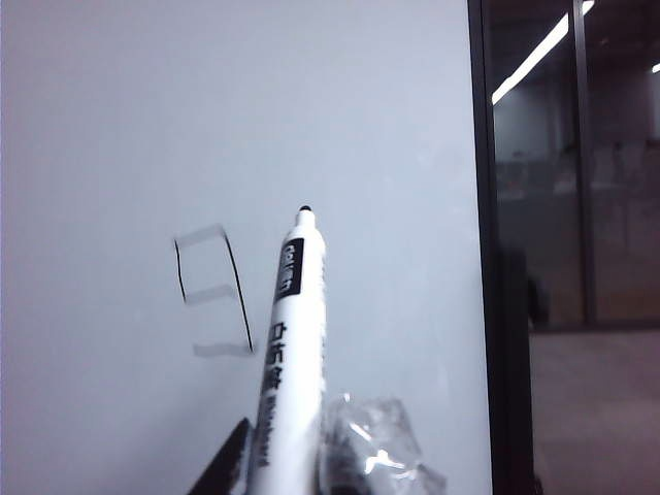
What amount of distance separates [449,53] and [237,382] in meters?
0.377

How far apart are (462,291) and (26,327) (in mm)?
454

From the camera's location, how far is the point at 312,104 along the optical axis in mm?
435

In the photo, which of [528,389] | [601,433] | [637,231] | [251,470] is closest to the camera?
[251,470]

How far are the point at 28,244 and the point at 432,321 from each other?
0.414 metres

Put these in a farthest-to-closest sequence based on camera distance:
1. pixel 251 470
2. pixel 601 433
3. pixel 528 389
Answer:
pixel 601 433 > pixel 528 389 > pixel 251 470

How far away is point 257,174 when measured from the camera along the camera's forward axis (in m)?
0.444

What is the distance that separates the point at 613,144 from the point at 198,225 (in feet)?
9.377

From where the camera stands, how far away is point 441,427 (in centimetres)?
46.6

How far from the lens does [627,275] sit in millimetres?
2829

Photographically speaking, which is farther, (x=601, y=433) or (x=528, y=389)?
(x=601, y=433)

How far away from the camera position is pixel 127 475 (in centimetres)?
52.8

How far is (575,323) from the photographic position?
9.699 feet

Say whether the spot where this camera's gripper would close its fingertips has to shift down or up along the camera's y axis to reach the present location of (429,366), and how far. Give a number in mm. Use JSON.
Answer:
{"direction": "down", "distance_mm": 80}

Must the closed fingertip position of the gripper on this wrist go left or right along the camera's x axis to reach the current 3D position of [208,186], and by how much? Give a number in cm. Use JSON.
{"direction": "left", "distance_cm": 11.3}

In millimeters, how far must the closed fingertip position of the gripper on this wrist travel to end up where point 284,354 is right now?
17

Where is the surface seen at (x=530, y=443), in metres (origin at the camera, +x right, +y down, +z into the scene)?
(0.182, 0.185, 0.441)

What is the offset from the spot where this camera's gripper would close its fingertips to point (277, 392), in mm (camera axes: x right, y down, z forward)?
(-3, -6, 3)

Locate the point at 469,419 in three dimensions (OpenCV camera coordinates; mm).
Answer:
(131, 169, 460)

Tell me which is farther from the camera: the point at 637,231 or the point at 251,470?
the point at 637,231

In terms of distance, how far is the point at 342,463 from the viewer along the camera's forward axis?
81 mm

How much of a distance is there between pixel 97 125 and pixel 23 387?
301mm

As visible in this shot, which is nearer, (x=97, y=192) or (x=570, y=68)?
(x=97, y=192)

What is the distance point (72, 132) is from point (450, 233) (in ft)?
1.253

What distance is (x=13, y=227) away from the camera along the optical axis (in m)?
0.480

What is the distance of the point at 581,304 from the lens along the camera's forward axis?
115.33 inches

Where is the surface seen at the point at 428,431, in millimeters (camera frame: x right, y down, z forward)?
(92, 185, 469)
